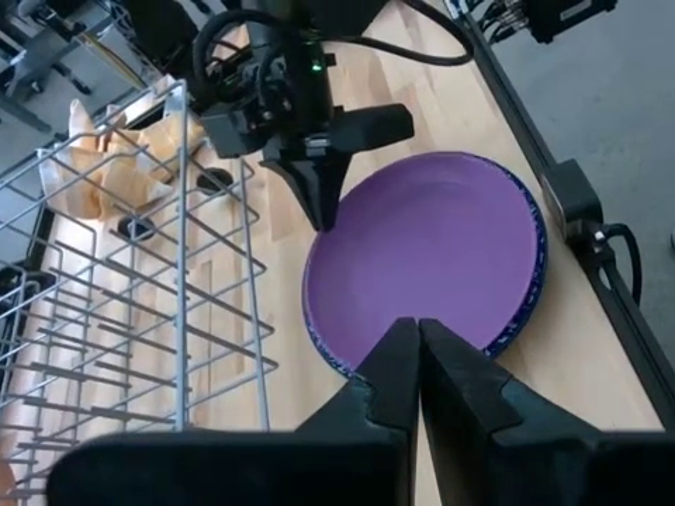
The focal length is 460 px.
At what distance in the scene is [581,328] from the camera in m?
0.312

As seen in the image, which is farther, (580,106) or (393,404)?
(580,106)

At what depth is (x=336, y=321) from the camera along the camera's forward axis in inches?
15.14

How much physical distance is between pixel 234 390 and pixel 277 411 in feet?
0.198

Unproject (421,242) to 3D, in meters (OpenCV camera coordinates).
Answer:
(0.072, -0.009, 0.386)

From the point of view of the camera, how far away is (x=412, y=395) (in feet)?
0.218

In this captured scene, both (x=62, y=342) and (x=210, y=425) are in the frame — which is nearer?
(x=210, y=425)

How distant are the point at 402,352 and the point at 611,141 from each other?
59.22 inches

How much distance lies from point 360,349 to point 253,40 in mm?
248

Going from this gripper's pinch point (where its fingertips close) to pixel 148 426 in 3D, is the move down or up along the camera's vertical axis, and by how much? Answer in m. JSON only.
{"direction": "down", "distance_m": 0.161}

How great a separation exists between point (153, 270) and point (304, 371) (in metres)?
0.288

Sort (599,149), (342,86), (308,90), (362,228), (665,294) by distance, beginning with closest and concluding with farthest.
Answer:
(308,90), (362,228), (342,86), (665,294), (599,149)

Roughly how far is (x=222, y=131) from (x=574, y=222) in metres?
0.266

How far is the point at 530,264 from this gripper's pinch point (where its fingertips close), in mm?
234

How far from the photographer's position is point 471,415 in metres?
0.063

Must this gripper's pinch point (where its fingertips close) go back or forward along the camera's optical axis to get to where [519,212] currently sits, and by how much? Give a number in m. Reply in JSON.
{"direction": "forward", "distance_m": 0.224}

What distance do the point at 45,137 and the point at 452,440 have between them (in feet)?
12.652

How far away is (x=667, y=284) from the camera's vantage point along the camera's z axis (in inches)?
42.06

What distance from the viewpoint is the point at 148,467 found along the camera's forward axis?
3.6cm

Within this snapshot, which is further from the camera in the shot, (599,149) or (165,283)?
(599,149)

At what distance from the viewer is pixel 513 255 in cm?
32.5

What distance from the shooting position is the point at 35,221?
80.7cm

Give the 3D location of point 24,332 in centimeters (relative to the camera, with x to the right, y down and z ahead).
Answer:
(-45.2, 11.6, 69.6)

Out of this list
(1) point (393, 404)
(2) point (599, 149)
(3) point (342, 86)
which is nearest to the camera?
(1) point (393, 404)

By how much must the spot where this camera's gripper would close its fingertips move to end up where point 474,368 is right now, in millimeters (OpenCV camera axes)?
(4, -1, -33)

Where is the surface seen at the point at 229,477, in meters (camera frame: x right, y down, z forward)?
(-0.008, 0.017, 0.036)

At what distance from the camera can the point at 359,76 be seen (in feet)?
1.861
